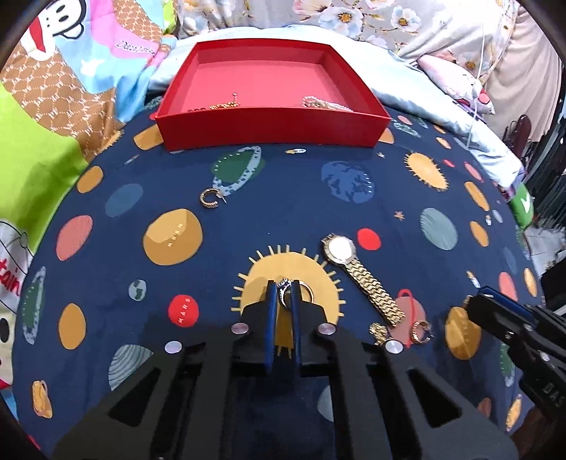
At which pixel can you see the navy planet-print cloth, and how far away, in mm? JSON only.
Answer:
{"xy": [283, 197], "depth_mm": 171}

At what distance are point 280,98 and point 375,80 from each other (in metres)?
0.269

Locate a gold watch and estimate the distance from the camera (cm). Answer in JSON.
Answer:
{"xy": [357, 271], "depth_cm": 13.9}

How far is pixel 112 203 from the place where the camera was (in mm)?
150

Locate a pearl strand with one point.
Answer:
(320, 103)

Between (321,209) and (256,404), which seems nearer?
(256,404)

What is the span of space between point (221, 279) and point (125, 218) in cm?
10.0

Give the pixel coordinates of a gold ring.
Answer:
(307, 291)

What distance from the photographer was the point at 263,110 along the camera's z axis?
0.173m

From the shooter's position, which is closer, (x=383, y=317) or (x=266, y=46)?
(x=383, y=317)

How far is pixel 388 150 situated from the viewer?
23.7 cm

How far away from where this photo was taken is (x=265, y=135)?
0.201 meters

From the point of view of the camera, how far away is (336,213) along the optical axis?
0.168 m

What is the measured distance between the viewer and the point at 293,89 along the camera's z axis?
0.884ft

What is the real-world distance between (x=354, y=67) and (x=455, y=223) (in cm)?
46.7

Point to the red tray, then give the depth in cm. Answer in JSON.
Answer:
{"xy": [269, 127], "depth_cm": 19.2}

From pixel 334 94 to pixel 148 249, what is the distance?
316 millimetres

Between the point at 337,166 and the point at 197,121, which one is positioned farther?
the point at 337,166

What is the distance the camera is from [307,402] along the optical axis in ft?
0.300

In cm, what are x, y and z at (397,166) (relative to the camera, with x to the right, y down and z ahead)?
(13.1, -7.2, 21.8)

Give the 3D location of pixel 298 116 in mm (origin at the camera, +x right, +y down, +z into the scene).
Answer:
(14, -105, 183)

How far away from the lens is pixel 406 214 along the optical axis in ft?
0.581

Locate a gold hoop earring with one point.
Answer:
[211,197]
